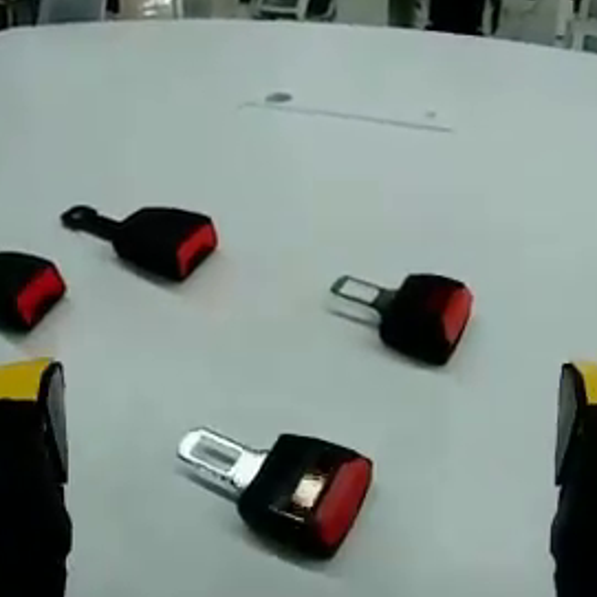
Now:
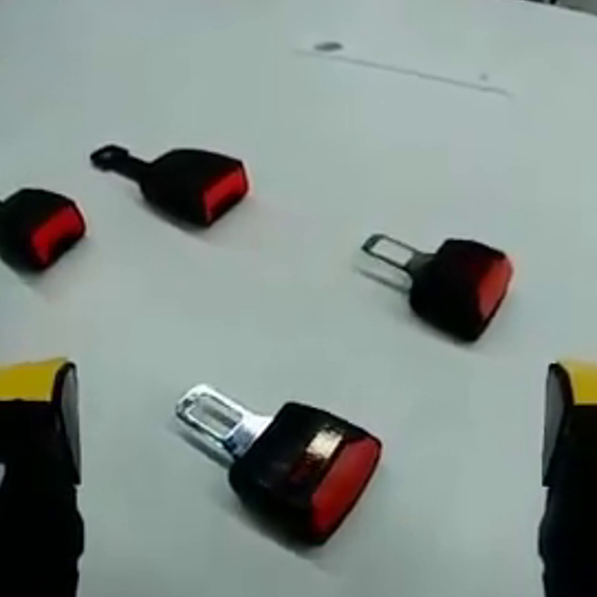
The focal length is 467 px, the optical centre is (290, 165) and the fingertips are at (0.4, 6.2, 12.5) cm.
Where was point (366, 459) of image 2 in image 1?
[361, 477]
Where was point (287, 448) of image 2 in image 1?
[287, 475]
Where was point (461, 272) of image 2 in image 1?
[425, 303]
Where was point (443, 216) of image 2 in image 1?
[401, 251]
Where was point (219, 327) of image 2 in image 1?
[206, 373]
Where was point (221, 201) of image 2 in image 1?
[193, 256]
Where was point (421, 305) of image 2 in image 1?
[391, 337]
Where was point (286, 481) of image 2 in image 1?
[291, 504]
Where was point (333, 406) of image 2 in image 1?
[323, 434]
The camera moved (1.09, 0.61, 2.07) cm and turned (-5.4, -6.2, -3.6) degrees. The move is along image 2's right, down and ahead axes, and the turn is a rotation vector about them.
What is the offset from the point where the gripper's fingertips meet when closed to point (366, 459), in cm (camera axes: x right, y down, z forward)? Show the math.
Match in image 1: (361, 477)
Lens distortion: too large to triangulate
Depth ≈ 15.8 cm
Right of the camera ≈ 3.0 cm
Down from the camera ≈ 11.7 cm
From the fingertips = (right, down, depth) - fingertips = (3.0, 11.7, 15.8) - (0.4, 6.2, 12.5) = (2.6, 5.5, 3.3) cm
Between the fingers? no
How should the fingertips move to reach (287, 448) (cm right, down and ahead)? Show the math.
Match in image 1: (287, 475)
Lens distortion: too large to triangulate
Depth ≈ 16.0 cm
Right of the camera ≈ -0.1 cm
Down from the camera ≈ 11.2 cm
From the fingertips = (right, down, depth) - fingertips = (-0.1, 11.2, 16.0) - (0.4, 6.2, 12.5) = (-0.5, 5.0, 3.5) cm
Between the fingers? no
